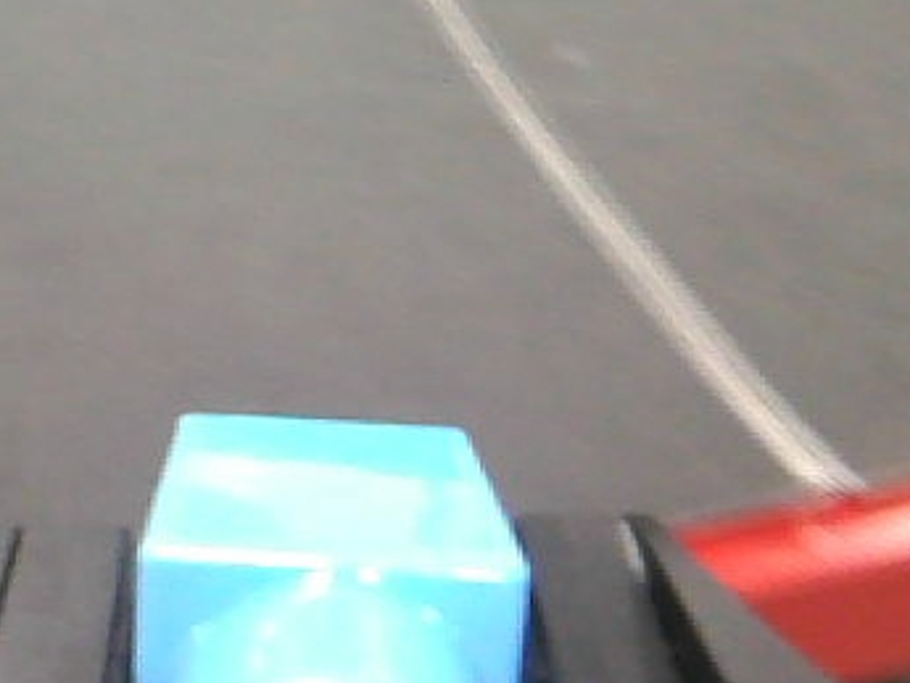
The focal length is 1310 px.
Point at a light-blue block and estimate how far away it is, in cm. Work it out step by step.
Location: (331, 578)
Edge pixels: (134, 663), (517, 676)
Size in the image = sqrt((517 - 134)^2 + (676 - 663)^2) = 383 px
True size: about 2.9 cm
Depth = focal length * true size / size in the image = 1310 * 2.9 / 383 = 9.9 cm
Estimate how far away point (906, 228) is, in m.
0.81
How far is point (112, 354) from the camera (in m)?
0.69
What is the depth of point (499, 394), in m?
0.67
